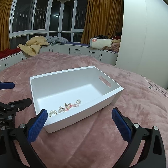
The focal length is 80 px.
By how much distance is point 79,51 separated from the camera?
1724 mm

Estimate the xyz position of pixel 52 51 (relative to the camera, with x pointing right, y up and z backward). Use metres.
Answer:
(-0.745, 0.809, -1.707)

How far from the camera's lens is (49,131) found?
0.174 meters

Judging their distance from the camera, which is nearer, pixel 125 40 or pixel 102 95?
pixel 102 95

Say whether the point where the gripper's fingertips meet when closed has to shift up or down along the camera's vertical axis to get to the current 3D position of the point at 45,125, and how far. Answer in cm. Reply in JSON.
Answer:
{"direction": "down", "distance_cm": 3.9}

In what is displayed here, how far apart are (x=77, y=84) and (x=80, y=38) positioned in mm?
2279

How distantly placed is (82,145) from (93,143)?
0.034m

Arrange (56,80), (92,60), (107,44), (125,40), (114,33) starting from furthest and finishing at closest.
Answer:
(114,33), (107,44), (125,40), (92,60), (56,80)

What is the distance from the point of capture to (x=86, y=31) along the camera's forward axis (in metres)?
1.852

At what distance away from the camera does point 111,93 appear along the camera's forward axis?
0.238 m

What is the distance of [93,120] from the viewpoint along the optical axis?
261mm

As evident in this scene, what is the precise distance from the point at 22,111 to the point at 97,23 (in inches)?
89.86

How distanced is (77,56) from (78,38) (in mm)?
1935

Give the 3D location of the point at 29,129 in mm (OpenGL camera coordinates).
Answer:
(-55, -47, -57)

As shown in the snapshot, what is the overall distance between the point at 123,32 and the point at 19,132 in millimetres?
1356

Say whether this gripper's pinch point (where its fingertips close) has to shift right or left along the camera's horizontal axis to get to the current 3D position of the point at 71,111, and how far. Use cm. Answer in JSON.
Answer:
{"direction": "left", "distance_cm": 2.1}

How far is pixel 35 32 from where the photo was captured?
152.1 centimetres

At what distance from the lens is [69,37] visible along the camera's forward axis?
2.281 m

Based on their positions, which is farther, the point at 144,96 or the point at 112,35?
the point at 112,35

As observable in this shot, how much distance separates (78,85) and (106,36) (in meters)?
1.906

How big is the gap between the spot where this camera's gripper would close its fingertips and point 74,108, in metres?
0.047

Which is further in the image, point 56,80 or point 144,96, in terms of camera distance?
point 144,96

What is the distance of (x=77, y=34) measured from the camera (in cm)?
214.0

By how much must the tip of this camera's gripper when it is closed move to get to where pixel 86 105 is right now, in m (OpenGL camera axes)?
(0.013, -0.011, -0.057)

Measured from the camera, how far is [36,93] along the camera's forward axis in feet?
0.863

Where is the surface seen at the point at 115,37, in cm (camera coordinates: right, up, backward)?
(68.1, 100.5, -140.8)

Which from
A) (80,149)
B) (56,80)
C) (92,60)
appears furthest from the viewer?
(92,60)
